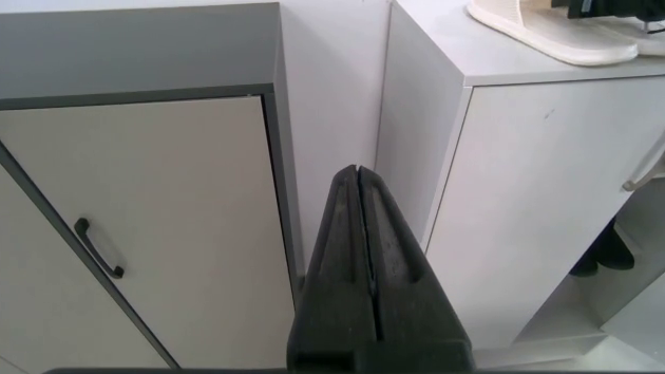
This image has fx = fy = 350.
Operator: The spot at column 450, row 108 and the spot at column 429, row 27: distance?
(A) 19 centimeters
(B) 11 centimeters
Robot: (B) 11 centimeters
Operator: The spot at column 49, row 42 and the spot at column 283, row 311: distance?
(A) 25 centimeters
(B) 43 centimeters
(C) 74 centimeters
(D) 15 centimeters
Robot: (B) 43 centimeters
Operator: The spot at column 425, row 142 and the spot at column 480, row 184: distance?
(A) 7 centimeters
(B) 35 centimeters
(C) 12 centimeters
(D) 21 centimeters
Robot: (A) 7 centimeters
